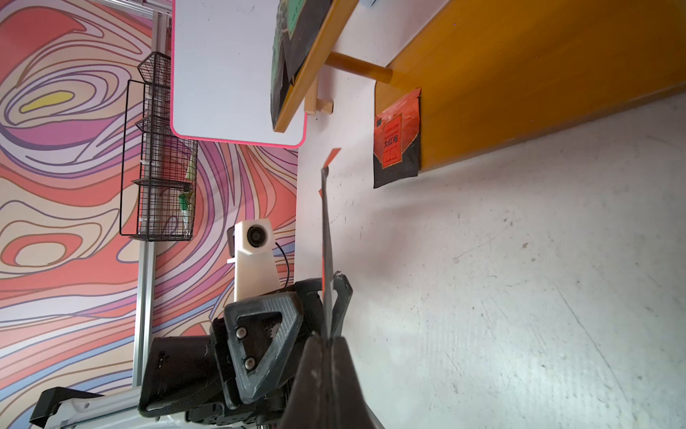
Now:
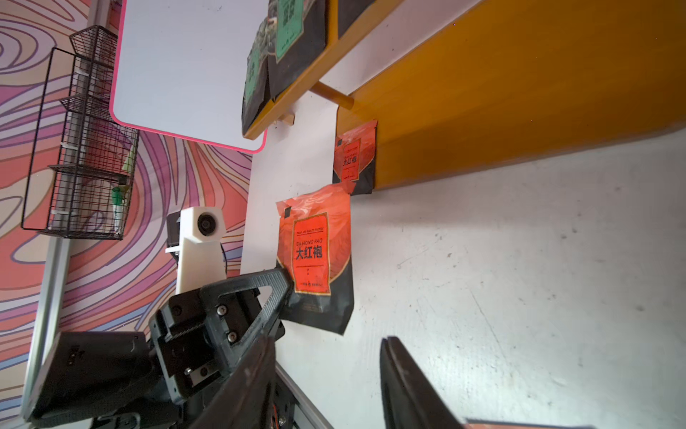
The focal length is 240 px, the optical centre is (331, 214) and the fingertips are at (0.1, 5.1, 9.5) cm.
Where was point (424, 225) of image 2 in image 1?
[488, 208]
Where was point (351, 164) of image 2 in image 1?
[393, 145]
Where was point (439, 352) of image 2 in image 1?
[516, 369]
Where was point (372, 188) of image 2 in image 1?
[418, 169]
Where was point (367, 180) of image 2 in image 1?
[412, 160]
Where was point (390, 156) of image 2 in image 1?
[438, 127]
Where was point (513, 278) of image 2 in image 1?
[634, 277]
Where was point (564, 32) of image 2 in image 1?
out of view
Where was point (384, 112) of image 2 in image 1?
[427, 77]
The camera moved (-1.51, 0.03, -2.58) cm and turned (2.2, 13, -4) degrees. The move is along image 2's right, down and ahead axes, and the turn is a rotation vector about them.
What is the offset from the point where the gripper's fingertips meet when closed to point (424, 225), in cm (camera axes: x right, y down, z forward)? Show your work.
In image 1: (488, 208)
Lens distortion: small
Without the rotation = (488, 208) rotated by (-2.2, -13, 4) degrees = (419, 225)
Disparity in x = 419 - 424 = -5 px, too small to triangulate
Depth ≈ 23.5 cm
Right of the camera = (x - centre x) * depth / focal length = (424 - 331) * 23.5 / 240 = 9.1 cm
Down from the camera = (y - centre y) * depth / focal length = (225 - 214) * 23.5 / 240 = 1.1 cm
From the fingertips = (right, down, depth) - fingertips = (9.1, 1.1, 23.5) - (0.1, 5.1, 9.5) = (9.0, -4.0, 14.0) cm
Would the fingertips close on that exact spot? no
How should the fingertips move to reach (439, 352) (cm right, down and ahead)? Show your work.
In image 1: (516, 369)
Lens distortion: small
Without the rotation = (516, 369) rotated by (-2.2, -13, 4) degrees = (434, 371)
Disparity in y = 371 - 352 = 19 px
Pixels from centre = 371 - 214 = 157 px
Depth = (focal length * move down - pixels from centre * move ahead) / disparity = (240 * 0.03 - 157 * (-2.58)) / 19 = (7.2 - (-405.06)) / 19 = 412.26 / 19 = 21.7 cm
Right of the camera ≈ 9.8 cm
Down from the camera ≈ 11.6 cm
From the fingertips = (right, down, depth) - fingertips = (9.8, 11.6, 21.7) - (0.1, 5.1, 9.5) = (9.7, 6.5, 12.2) cm
Would the fingertips close on that exact spot? no
